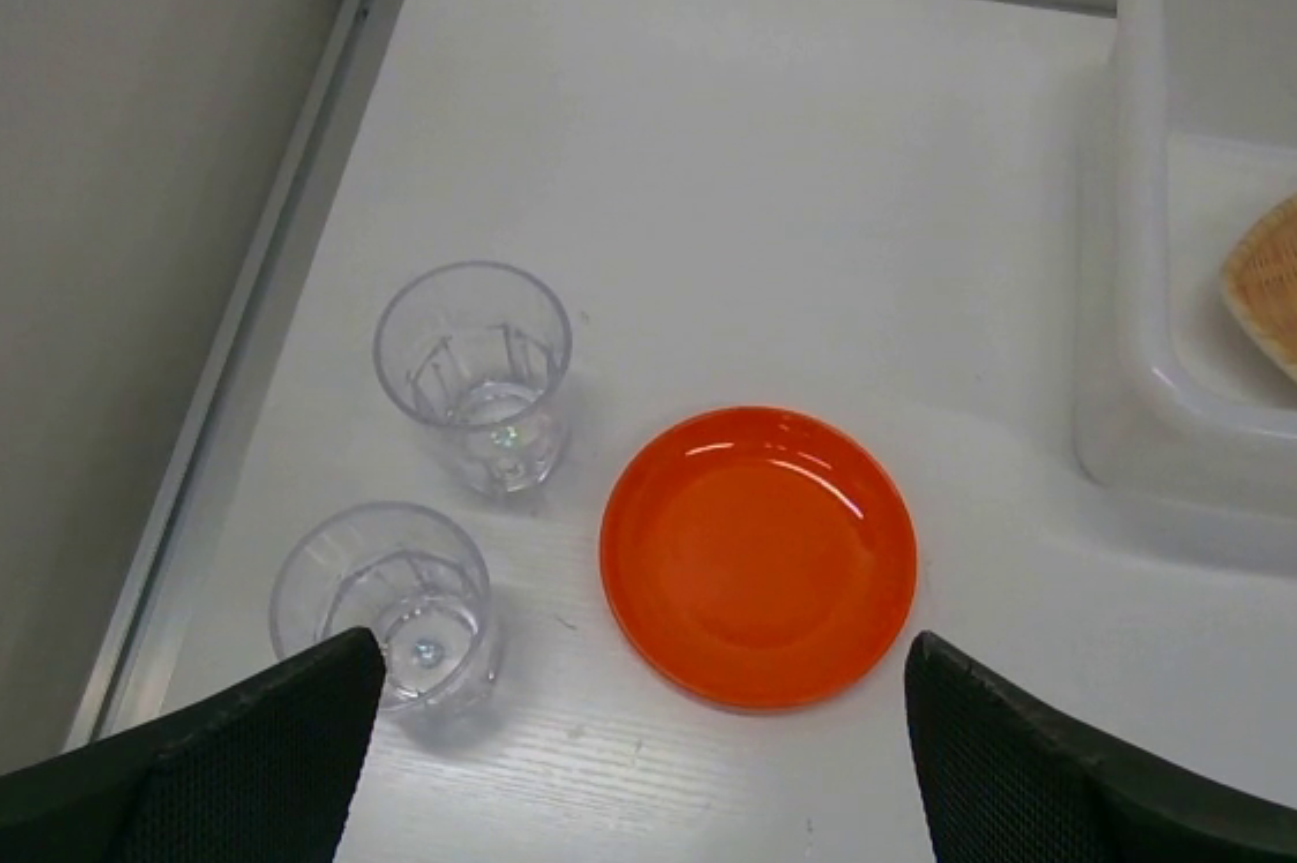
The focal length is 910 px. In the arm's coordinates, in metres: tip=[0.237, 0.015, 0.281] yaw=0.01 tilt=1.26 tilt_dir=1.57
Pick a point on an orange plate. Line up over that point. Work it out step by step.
Orange plate: at (758, 536)
Spot straight below the gripper: (635, 804)
Gap right in the picture ≈ 0.056 m
Gap up in the picture ≈ 0.127 m
Picture right, in the arm's axes = (cos(yaw), sin(yaw)) = (cos(0.01), sin(0.01)) = (1.000, 0.010)
Picture up, in the arm's axes = (-sin(yaw), cos(yaw)) = (-0.010, 1.000)
Move = gap right × picture right + gap up × picture up = 0.056 × (1.000, 0.010) + 0.127 × (-0.010, 1.000) = (0.055, 0.128) m
Goal = tip + move = (0.237, 0.015) + (0.055, 0.128) = (0.292, 0.143) m
Length of the move = √(0.055² + 0.128²) = 0.139 m
Already lined up (within 0.02 m)? 0.139 ≥ 0.02, so no
